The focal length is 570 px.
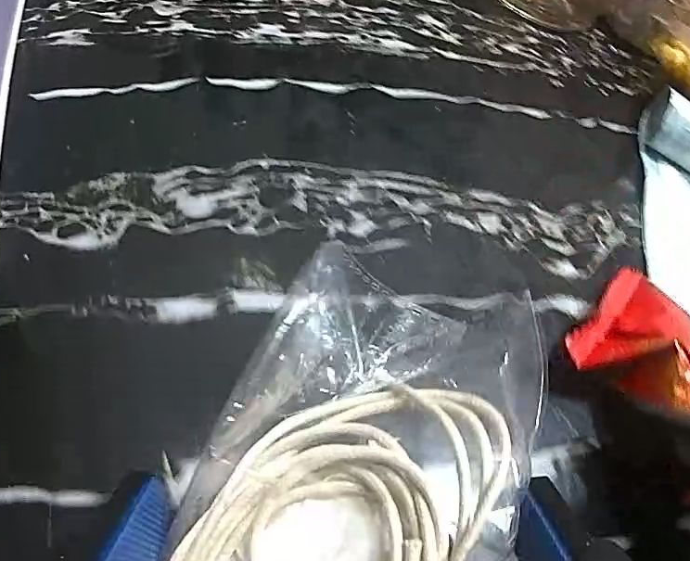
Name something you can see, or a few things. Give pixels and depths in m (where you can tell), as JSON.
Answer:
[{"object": "black marbled counter", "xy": [287, 145], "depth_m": 0.197}, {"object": "clear plastic bag", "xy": [381, 442]}]

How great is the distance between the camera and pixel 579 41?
0.980ft

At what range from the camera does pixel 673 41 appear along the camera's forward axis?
0.250 meters

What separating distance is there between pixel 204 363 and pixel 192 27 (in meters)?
0.160

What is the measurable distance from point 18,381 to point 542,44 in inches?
11.47

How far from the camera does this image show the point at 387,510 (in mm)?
124

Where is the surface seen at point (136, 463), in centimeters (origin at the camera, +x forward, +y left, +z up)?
(12.9, 5.2, -4.5)

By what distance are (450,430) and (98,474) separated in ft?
0.292

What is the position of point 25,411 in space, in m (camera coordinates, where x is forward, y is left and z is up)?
(0.129, 0.083, -0.033)

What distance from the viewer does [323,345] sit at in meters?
0.156

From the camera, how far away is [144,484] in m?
0.104

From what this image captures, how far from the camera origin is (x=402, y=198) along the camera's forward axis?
19.3 centimetres

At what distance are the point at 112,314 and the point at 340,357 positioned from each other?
6.5 cm

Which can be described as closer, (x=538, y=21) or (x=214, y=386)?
(x=214, y=386)

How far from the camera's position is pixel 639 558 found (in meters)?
0.139

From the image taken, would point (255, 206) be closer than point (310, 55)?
Yes

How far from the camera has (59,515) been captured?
0.117 meters

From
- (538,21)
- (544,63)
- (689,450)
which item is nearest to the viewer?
(689,450)
